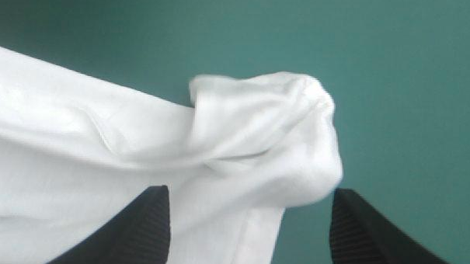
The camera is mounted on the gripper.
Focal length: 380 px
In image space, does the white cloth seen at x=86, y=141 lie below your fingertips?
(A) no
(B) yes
A
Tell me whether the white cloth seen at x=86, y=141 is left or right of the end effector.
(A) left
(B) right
A
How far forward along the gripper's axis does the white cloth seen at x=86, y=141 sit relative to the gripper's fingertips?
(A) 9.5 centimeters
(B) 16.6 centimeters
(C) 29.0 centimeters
A
